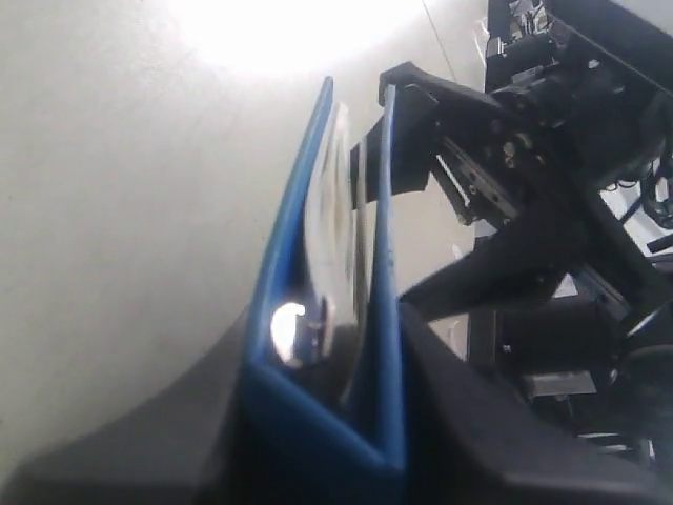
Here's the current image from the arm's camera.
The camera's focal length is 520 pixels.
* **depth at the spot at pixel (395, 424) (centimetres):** 7
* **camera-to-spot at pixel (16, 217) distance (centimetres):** 16
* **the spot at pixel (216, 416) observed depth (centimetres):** 7
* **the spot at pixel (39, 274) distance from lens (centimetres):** 16
